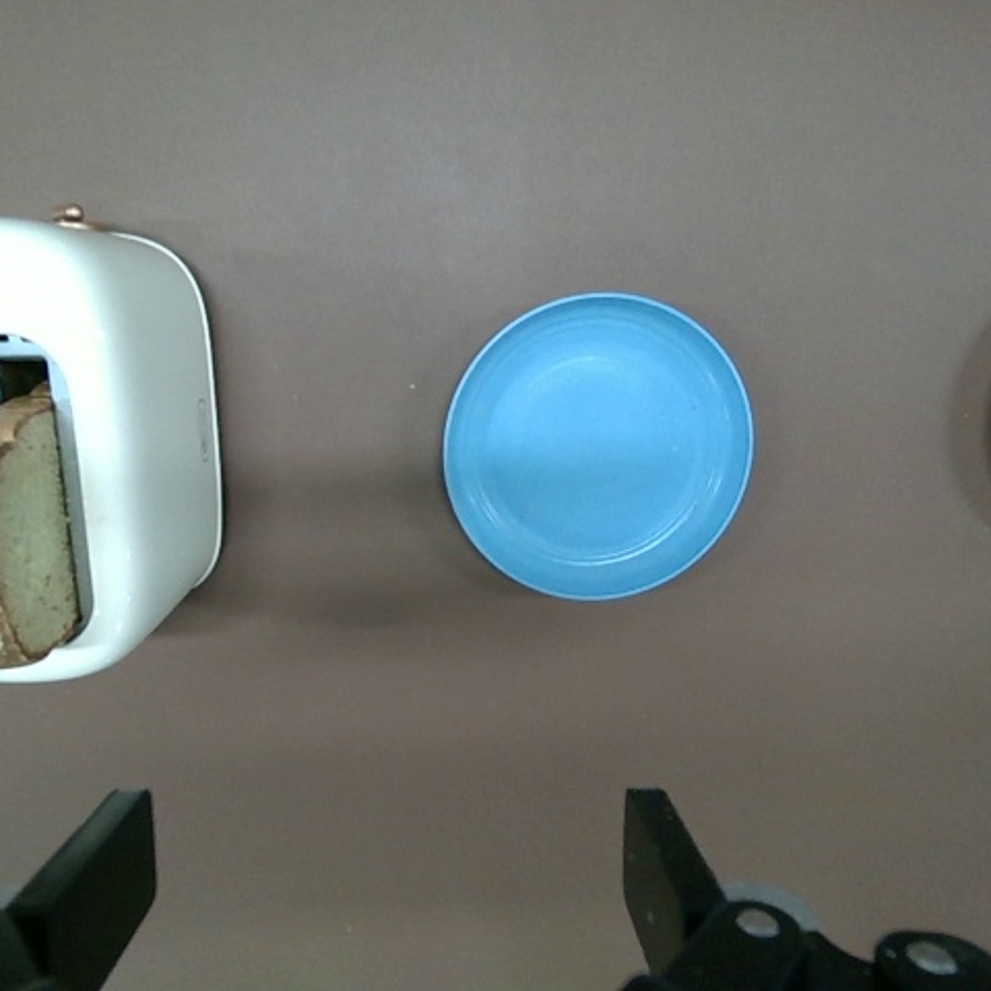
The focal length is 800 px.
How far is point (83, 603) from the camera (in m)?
0.392
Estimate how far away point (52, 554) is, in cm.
35.9
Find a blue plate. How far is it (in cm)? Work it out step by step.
Pixel: (597, 428)
Opposite edges: (444, 446), (752, 446)
Size in the image = 752 - 444 = 308 px
Actual size ≈ 19.7 cm
Distance from the camera = focal length * actual size / size in the image = 800 * 19.7 / 308 = 51.2 cm
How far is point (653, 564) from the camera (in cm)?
53.8
